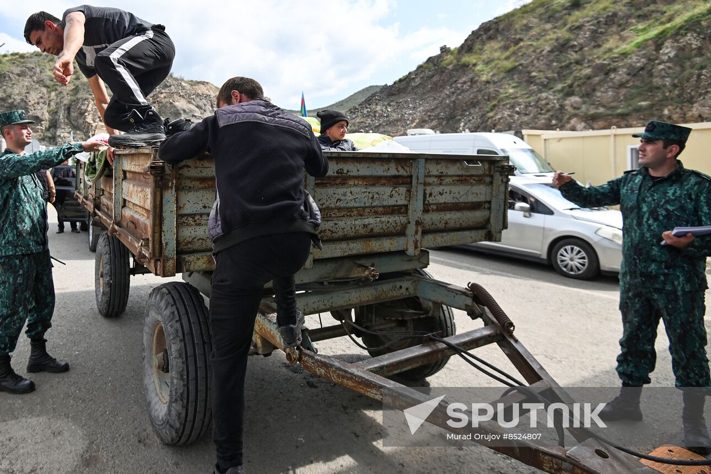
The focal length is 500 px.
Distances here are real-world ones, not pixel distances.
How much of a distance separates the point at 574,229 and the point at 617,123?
1574 cm

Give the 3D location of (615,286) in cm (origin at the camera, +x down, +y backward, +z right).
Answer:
(75, -754, 393)

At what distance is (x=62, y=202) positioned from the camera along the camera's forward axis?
1024 centimetres

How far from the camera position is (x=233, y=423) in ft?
7.84

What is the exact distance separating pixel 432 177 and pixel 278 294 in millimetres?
1470

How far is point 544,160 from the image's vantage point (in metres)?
11.9

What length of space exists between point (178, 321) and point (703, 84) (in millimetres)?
23509

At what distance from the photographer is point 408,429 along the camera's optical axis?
3.28 meters

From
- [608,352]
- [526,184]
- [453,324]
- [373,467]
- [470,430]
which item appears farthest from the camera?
[526,184]

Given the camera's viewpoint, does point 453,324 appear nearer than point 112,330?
Yes

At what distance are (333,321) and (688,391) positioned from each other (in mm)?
3691

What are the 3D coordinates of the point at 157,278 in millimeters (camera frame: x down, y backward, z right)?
(605, -7345, -2914)

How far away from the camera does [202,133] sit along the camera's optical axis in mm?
2349

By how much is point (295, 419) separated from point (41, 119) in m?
56.5

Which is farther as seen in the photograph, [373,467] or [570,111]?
[570,111]

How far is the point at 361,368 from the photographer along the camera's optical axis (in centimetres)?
240

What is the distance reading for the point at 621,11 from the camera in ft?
90.0

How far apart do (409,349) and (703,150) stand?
44.0 feet

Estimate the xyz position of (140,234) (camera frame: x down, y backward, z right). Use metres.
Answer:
(-0.01, -3.05, -1.31)

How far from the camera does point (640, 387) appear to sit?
11.0 ft

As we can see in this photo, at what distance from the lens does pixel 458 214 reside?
143 inches

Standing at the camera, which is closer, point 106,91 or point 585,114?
point 106,91

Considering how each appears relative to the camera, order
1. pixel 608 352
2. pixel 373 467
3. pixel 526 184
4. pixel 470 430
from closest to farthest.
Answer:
pixel 470 430, pixel 373 467, pixel 608 352, pixel 526 184
